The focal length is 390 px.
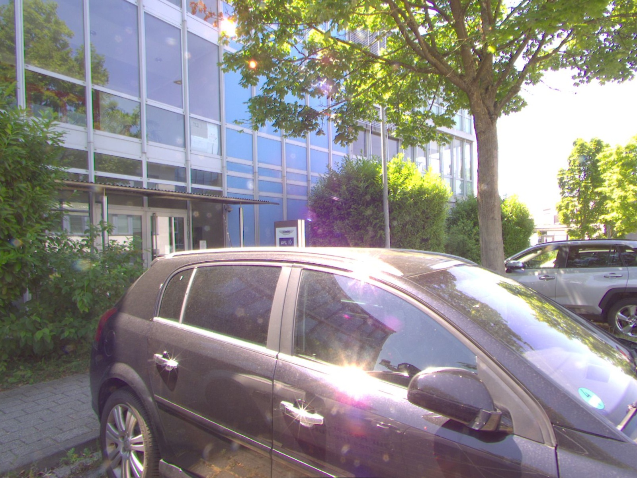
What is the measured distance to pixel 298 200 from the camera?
14.0 meters

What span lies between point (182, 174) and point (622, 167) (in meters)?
21.8

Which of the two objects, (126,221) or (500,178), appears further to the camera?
(126,221)

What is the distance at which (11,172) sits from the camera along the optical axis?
4481mm

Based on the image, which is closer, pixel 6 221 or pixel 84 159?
pixel 6 221

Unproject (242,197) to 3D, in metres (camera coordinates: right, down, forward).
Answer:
(-2.32, -1.22, 12.19)

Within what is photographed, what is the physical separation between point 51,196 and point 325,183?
316 inches

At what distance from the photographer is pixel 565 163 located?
84.0 feet

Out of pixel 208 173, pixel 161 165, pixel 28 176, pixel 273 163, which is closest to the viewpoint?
pixel 28 176

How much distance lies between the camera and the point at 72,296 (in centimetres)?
521

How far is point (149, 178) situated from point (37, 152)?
489 cm

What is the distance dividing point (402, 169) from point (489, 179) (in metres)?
6.72

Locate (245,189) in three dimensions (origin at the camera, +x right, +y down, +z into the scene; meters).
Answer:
(-2.26, -1.49, 12.31)

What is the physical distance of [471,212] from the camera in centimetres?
1763

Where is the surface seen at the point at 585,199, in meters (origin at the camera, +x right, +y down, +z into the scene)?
(17.02, -2.41, 24.19)

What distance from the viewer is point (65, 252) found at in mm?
5058

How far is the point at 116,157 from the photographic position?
953 centimetres

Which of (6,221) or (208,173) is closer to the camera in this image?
(6,221)

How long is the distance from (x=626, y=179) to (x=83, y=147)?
23.9 m

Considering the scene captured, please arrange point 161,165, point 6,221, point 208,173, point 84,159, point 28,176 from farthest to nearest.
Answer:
point 208,173
point 161,165
point 84,159
point 28,176
point 6,221

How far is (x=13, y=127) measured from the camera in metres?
4.28

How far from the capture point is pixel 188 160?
1077 cm

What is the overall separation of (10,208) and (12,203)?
0.33 meters
